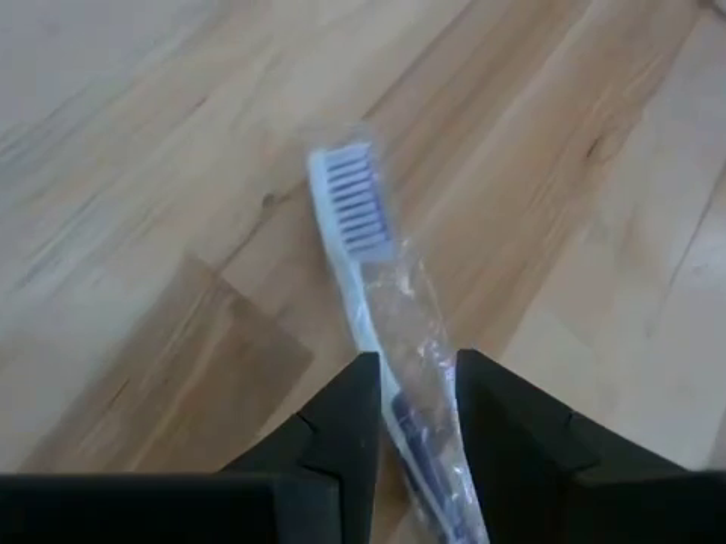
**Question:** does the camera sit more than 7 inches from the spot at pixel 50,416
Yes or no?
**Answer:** no

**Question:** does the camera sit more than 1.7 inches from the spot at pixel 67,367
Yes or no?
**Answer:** yes

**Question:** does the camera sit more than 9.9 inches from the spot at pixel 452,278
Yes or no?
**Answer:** no

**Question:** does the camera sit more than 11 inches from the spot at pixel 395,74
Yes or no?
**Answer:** no

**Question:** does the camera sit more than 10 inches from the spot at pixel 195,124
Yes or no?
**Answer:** no

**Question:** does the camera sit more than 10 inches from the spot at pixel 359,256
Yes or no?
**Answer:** no

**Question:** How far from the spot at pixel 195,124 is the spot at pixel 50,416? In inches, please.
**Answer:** 3.0 inches

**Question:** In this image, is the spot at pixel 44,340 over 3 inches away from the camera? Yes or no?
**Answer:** yes

